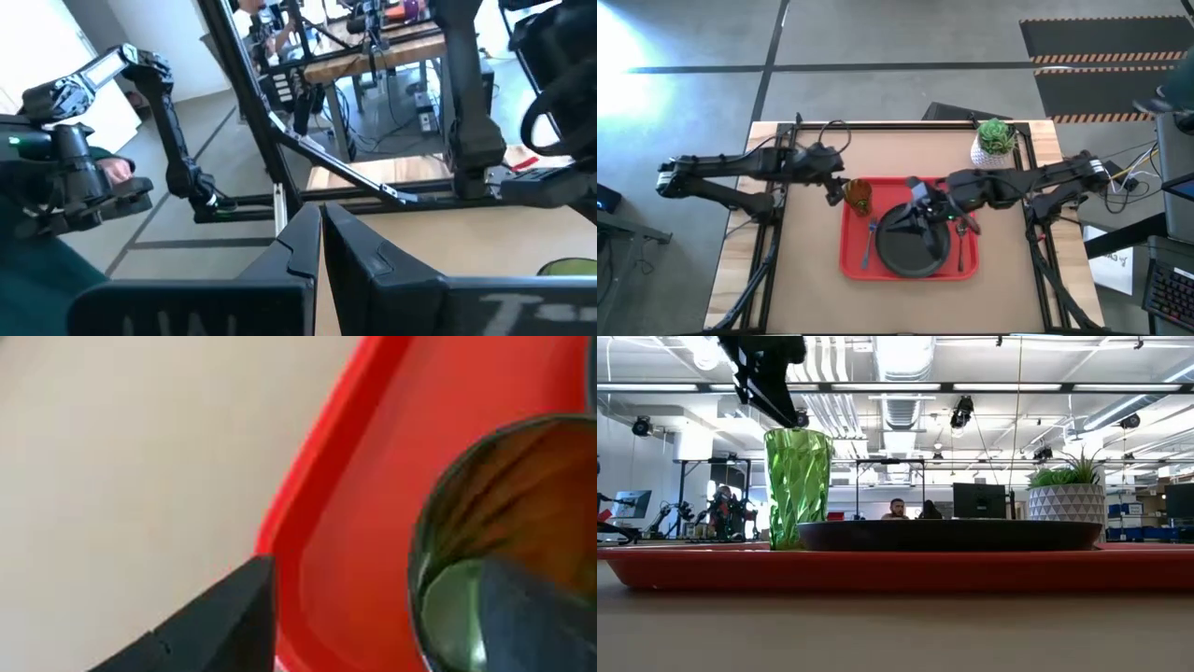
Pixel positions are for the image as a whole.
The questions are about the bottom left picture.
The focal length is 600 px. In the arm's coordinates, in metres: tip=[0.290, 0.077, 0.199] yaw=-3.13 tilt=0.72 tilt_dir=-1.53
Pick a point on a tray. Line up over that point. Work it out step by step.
Tray: at (357, 509)
Spot straight below the gripper: (359, 662)
Gap right in the image ≈ 0.001 m
Gap up in the image ≈ 0.073 m
Image right, in the arm's axes = (cos(yaw), sin(yaw)) = (cos(-3.13), sin(-3.13)) = (-1.000, -0.012)
Image up, in the arm's axes = (-sin(yaw), cos(yaw)) = (0.012, -1.000)
Move = gap right * image right + gap up * image up = 0.001 * (-1.000, -0.012) + 0.073 * (0.012, -1.000) = (0.000, -0.073) m
New position = tip + move = (0.290, 0.077) + (0.000, -0.073) = (0.290, 0.004) m
Distance to move = sqrt(0.000^2 + (-0.073)^2) = 0.073 m
Lined up before the move (within 0.02 m)? 0.073 >= 0.02, so no
